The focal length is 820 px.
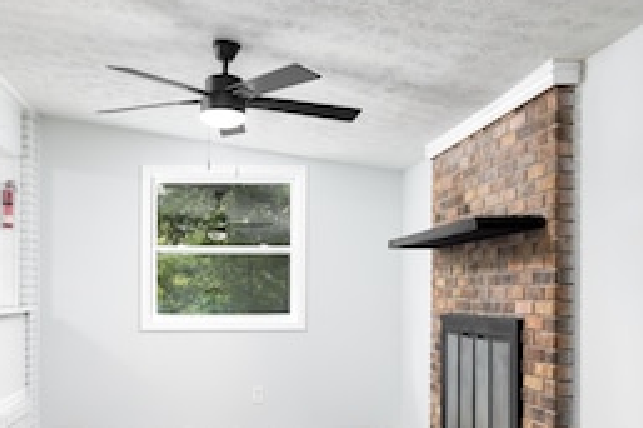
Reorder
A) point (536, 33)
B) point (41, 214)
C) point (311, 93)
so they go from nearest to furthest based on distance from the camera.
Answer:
point (536, 33) < point (311, 93) < point (41, 214)

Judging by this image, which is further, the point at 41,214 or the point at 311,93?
the point at 41,214

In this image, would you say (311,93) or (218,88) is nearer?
(218,88)

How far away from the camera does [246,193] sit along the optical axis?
22.2 ft

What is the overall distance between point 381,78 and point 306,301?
2.70 meters

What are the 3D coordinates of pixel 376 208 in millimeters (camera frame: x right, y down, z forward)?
(423, -21, 6822)

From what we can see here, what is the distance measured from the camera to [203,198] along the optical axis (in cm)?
670

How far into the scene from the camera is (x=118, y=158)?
21.4 ft

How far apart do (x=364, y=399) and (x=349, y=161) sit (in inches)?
75.7

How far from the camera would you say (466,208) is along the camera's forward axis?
16.2 ft

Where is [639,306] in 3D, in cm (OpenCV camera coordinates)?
(118, 36, 323)

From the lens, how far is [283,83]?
3.76 metres

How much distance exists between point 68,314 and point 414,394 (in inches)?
110

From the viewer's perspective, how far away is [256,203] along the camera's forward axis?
6.76 meters

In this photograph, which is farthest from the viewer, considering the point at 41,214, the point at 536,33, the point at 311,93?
the point at 41,214

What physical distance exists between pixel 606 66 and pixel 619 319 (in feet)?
3.39

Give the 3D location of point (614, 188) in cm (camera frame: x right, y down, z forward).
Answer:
(115, -8, 346)

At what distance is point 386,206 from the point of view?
684 cm

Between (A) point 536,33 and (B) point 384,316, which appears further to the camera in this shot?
(B) point 384,316

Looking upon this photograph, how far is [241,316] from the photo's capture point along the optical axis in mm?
6623

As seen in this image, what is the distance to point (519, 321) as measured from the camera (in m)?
4.03

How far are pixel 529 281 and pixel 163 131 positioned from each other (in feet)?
11.4

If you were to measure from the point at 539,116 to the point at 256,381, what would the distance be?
347 cm
